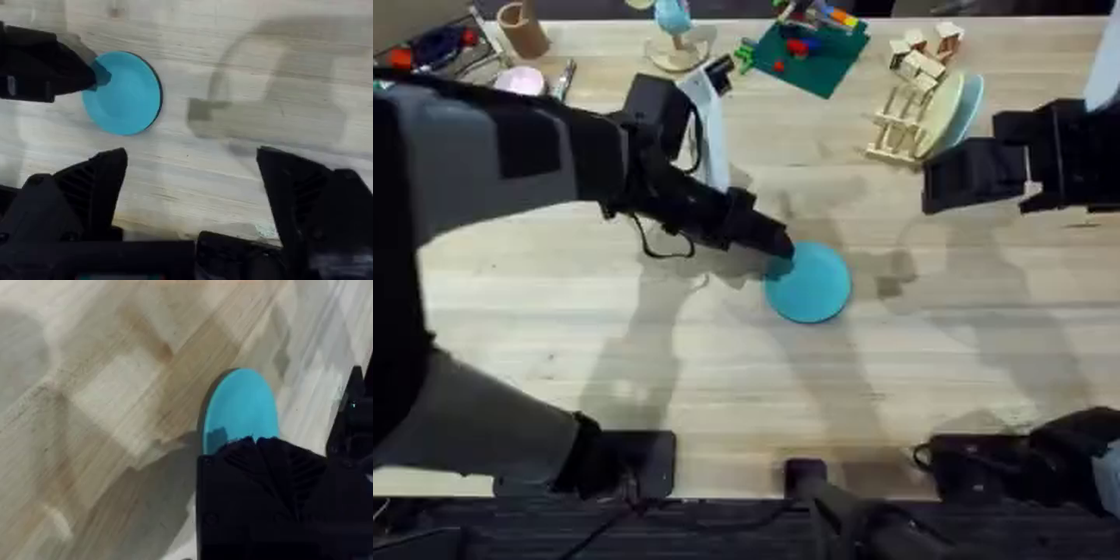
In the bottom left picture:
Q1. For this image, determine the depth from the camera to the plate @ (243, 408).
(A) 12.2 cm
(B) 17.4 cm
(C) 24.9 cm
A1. (C)

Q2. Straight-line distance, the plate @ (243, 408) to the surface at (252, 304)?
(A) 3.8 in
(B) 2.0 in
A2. (A)

